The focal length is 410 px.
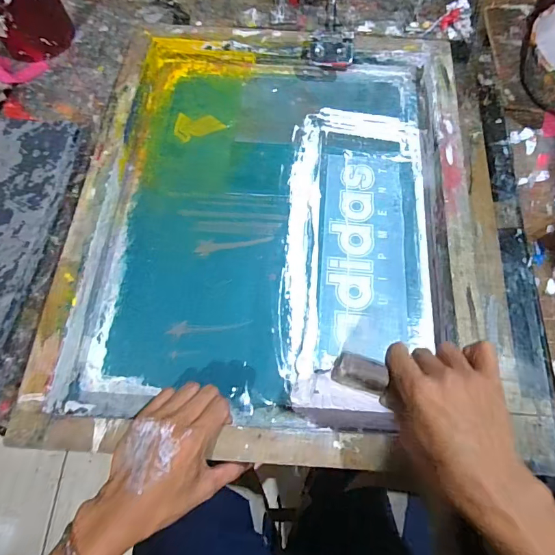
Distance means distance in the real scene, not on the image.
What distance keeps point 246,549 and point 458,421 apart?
1.027ft

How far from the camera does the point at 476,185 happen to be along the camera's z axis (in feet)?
1.775

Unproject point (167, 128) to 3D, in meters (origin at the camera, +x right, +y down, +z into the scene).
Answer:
(-0.153, -0.210, 0.566)

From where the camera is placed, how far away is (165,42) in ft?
1.905

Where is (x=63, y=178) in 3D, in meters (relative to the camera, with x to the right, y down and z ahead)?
(-0.273, -0.130, 0.531)

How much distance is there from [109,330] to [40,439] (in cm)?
12.0

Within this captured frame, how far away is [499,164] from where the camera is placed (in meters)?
0.549

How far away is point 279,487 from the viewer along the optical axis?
0.994 metres

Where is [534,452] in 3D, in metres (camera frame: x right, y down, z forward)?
(0.271, 0.181, 0.443)

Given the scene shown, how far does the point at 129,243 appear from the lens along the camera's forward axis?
1.678ft

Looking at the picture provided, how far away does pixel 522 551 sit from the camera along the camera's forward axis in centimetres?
27.1

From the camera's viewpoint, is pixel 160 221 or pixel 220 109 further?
pixel 220 109

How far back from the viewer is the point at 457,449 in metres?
0.294

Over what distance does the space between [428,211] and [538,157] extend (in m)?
0.189

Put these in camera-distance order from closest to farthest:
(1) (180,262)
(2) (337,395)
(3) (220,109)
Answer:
(2) (337,395)
(1) (180,262)
(3) (220,109)

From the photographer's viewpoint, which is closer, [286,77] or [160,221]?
[160,221]

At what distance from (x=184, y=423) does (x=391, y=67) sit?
0.544m

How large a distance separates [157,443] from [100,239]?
24.7cm

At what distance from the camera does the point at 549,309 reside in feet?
1.595

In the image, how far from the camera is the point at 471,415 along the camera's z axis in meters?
0.303

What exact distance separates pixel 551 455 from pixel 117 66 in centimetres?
74.4

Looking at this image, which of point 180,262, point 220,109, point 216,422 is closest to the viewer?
point 216,422
